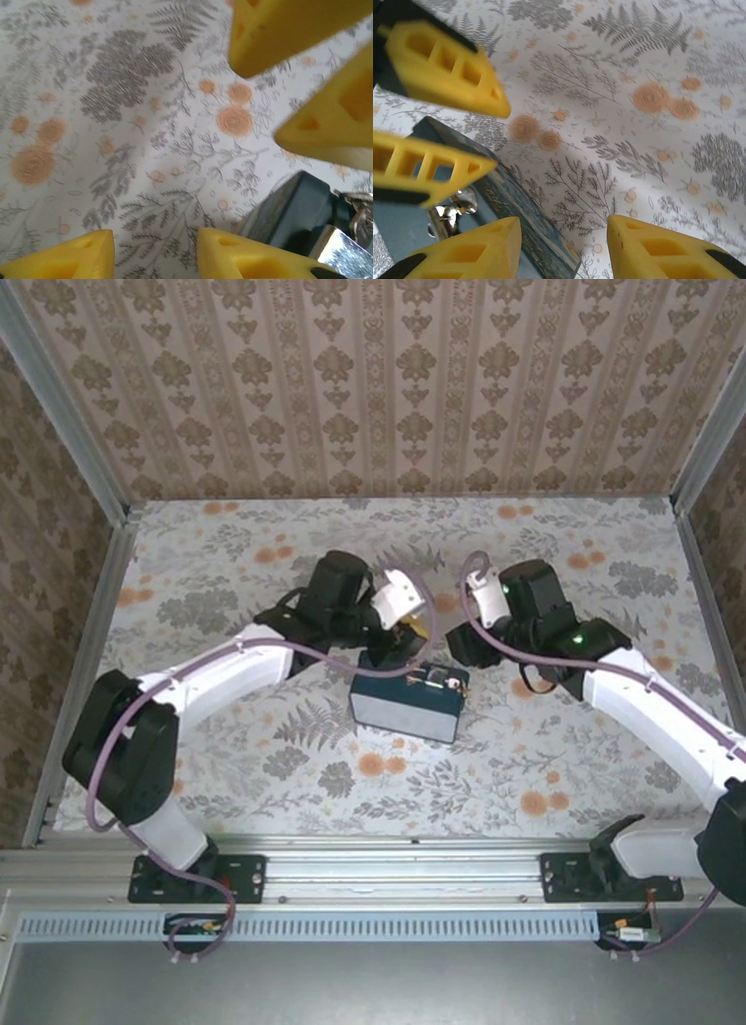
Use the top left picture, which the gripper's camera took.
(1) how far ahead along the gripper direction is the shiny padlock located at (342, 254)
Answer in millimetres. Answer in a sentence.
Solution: In the gripper's forward direction, the gap from the tips to the shiny padlock located at (342, 254) measures 10 millimetres.
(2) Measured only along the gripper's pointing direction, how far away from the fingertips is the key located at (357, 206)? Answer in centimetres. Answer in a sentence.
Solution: The along-axis distance from the fingertips to the key located at (357, 206) works out to 3.5 centimetres.
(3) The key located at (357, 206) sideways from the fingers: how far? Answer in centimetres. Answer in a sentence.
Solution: Measured left/right from the fingertips, the key located at (357, 206) sits 9.6 centimetres to the right.
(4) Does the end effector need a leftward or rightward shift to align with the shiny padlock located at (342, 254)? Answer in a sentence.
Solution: To bring the tool in line with the shiny padlock located at (342, 254), nudge it right.
